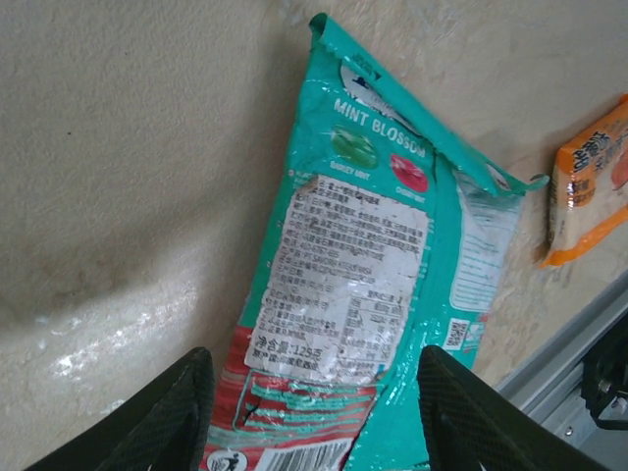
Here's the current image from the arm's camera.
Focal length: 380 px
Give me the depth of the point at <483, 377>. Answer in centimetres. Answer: About 24.0 centimetres.
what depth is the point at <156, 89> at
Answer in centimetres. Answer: About 10.2 centimetres.
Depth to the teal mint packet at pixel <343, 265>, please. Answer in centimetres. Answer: About 11.3 centimetres.
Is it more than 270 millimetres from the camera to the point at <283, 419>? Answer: No.
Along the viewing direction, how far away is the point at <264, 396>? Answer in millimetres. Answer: About 111 millimetres.
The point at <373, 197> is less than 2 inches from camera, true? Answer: No.
